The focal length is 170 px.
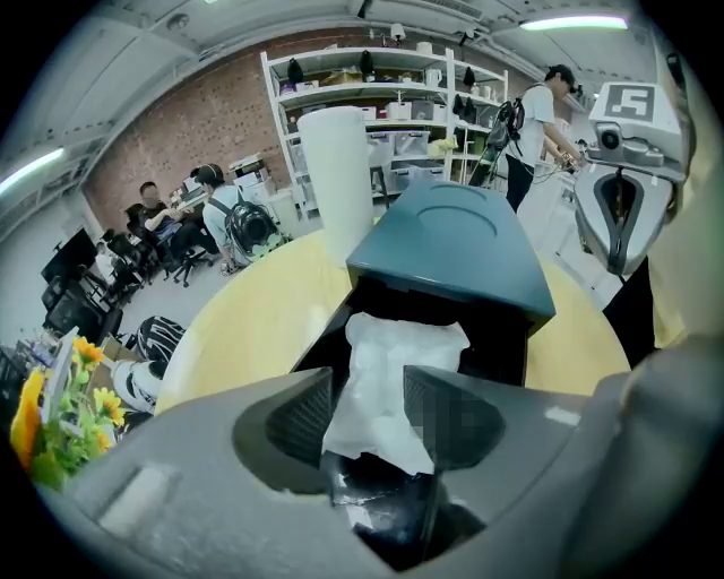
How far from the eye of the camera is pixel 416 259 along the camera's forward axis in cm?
11.9

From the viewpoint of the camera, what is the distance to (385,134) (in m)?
1.530

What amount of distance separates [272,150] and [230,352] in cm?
282.4

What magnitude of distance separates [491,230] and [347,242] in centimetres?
14.9

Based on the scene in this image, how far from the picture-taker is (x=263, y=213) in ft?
3.416

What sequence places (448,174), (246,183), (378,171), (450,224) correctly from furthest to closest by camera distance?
1. (448,174)
2. (246,183)
3. (378,171)
4. (450,224)

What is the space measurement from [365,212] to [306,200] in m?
2.255

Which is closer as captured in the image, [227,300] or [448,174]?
[227,300]

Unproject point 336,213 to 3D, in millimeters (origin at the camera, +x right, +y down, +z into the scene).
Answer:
(-28, -74, 164)

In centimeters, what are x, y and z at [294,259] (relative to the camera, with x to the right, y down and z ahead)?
(-10.7, -4.0, 25.1)

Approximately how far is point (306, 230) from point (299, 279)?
2001 mm

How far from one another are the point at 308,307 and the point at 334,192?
0.402ft

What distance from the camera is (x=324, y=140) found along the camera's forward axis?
4.50 inches

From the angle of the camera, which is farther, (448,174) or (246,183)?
(448,174)

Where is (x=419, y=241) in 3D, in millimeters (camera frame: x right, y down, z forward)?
(45, -36, 134)

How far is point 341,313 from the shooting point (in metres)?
0.121

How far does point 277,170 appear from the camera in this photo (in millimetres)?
2045

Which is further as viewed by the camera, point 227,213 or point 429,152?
point 429,152

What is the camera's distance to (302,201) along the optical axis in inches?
78.77

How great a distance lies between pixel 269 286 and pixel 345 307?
14.8 centimetres

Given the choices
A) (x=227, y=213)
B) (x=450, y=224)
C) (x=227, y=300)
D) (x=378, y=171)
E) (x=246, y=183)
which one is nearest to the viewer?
(x=450, y=224)

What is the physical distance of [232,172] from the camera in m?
1.677

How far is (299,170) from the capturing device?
1.657 m
